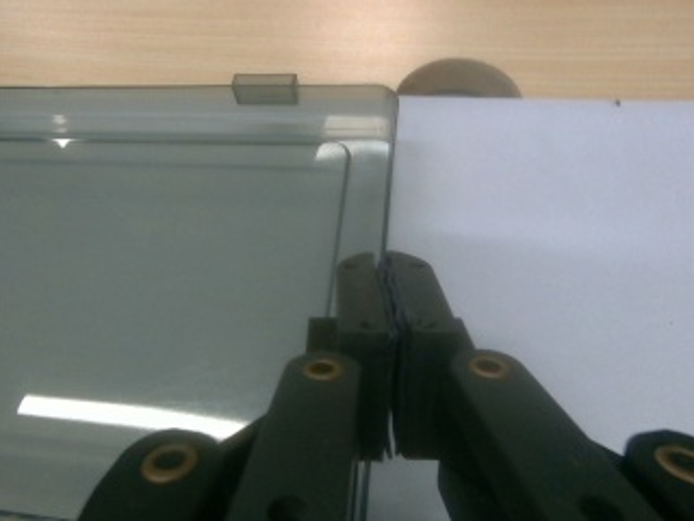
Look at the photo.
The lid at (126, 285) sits 14.1 cm from the camera.
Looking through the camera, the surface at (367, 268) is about 10.1 cm away.
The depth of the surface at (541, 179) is 14.6 cm.
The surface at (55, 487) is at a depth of 10.4 cm.
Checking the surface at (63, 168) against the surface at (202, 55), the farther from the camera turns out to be the surface at (202, 55).
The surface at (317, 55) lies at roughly 20.4 cm from the camera.
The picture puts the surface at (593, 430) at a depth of 11.7 cm.
